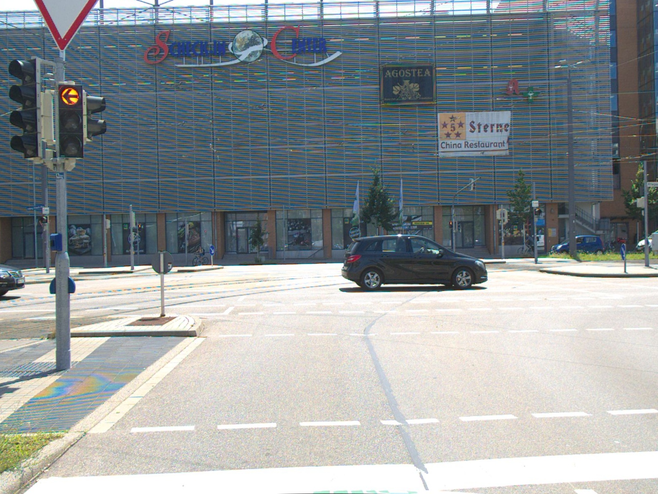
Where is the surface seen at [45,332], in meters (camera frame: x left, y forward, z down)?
(4.85, 11.36, 1.39)

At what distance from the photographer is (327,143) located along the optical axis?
63.5 m

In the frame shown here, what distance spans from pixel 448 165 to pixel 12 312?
52686 mm

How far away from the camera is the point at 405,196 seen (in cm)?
6340

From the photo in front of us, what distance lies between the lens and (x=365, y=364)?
27.0 ft

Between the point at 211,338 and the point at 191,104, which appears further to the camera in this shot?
the point at 191,104

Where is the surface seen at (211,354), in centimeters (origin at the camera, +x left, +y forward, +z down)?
(159, 900, 138)

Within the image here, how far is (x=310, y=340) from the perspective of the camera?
33.2 ft

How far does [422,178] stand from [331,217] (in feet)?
31.0

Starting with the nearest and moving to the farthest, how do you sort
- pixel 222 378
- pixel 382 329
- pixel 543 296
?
pixel 222 378 < pixel 382 329 < pixel 543 296

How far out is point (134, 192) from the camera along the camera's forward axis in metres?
64.0

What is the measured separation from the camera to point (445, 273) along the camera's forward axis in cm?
1936

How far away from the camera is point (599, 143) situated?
6305 cm

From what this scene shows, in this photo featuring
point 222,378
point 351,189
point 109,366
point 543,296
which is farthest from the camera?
point 351,189

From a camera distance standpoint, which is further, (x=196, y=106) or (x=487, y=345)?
(x=196, y=106)

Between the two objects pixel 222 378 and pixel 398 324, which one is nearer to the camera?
pixel 222 378

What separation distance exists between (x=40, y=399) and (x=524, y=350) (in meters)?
6.28

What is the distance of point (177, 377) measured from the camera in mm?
7501

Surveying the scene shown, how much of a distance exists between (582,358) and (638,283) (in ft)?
42.8

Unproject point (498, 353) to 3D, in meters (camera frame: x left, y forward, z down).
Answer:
(-2.32, 9.09, 1.39)

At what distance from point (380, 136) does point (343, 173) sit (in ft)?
16.1

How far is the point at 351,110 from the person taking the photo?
63541 millimetres

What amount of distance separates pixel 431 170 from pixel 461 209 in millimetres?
5494
